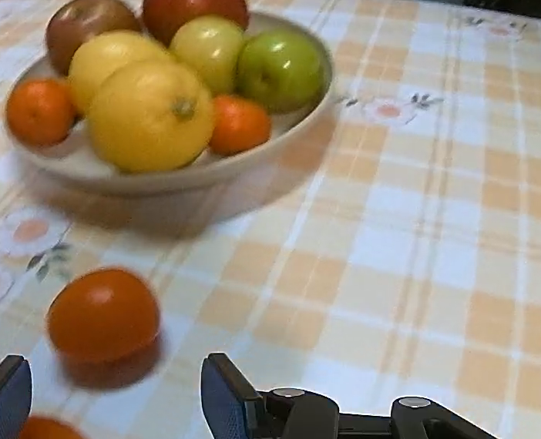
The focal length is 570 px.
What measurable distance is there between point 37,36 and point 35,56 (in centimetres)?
4.3

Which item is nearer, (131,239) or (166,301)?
(166,301)

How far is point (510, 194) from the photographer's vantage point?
27.5 centimetres

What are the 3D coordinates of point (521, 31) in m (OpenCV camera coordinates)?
(0.210, -0.146, 0.417)

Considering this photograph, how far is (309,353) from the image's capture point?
21.4 cm

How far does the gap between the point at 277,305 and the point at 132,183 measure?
0.09 metres

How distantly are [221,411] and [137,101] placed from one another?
0.16m

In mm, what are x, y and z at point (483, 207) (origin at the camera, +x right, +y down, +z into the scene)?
(106, -6, 269)

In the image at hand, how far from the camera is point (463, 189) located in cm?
27.9

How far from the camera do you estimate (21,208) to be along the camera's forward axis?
0.924 feet

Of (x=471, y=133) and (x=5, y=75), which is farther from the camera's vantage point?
(x=5, y=75)

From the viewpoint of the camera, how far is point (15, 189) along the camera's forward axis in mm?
294

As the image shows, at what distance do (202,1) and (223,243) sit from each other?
0.541 feet

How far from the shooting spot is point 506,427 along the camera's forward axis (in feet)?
0.61

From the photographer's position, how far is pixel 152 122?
23.3 centimetres

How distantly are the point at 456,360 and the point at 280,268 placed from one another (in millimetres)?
85

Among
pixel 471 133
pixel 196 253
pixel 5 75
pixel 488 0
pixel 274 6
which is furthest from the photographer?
pixel 488 0

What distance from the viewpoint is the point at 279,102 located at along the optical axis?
310 millimetres

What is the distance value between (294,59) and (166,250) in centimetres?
12.4

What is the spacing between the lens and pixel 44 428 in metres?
0.13

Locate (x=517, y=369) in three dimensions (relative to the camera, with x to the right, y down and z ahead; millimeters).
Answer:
(98, 55, 203)

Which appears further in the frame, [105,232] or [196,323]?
[105,232]

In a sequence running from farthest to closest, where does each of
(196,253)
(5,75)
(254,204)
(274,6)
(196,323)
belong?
(274,6), (5,75), (254,204), (196,253), (196,323)
